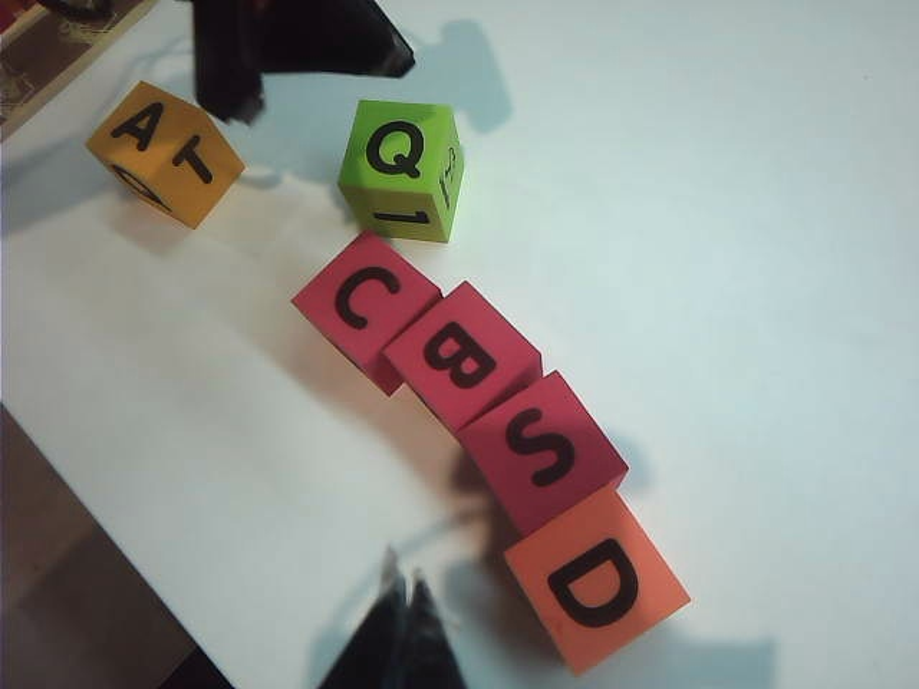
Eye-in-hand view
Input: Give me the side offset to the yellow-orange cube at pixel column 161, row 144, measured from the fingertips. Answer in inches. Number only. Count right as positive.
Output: -6.3
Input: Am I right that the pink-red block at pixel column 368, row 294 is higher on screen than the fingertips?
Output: yes
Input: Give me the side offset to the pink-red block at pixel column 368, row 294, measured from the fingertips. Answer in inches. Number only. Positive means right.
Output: -1.6
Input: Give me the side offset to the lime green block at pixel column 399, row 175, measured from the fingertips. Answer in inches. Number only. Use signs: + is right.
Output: -1.2
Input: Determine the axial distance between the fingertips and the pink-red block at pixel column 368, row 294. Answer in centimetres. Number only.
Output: 20.6
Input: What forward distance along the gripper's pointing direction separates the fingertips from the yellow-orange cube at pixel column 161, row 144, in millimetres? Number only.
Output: 287
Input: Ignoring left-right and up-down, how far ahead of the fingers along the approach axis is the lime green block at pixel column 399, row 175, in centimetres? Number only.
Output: 25.7
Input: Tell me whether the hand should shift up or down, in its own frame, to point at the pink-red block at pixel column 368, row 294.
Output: down
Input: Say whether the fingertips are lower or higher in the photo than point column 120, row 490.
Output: lower
